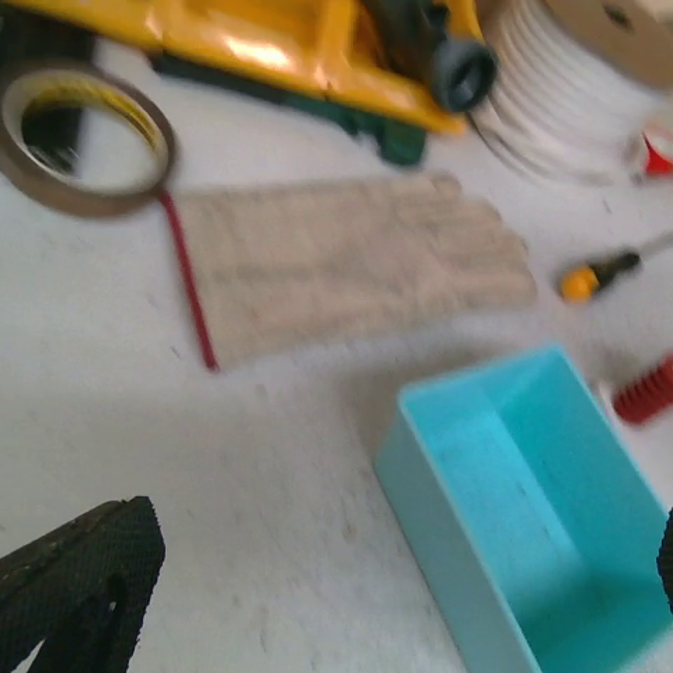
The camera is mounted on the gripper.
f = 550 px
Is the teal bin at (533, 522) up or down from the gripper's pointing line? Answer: down
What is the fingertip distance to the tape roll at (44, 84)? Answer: 0.365 m
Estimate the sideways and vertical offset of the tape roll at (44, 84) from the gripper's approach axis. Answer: left: 0.222 m and up: 0.072 m
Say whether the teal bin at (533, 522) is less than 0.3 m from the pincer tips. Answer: yep
